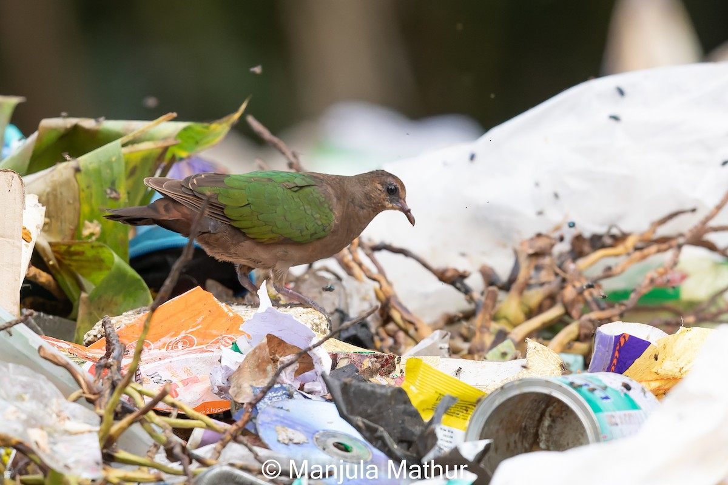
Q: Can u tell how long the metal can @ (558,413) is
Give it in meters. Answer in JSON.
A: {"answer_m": 0.123}
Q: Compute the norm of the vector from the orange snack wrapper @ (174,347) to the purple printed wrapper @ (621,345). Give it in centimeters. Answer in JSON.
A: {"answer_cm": 35.1}
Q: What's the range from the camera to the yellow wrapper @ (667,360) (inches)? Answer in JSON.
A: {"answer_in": 35.0}
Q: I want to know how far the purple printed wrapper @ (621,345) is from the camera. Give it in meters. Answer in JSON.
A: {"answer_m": 0.937}
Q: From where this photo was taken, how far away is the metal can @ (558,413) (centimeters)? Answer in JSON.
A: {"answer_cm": 83.0}
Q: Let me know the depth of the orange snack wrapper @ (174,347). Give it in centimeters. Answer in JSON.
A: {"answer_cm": 98.2}
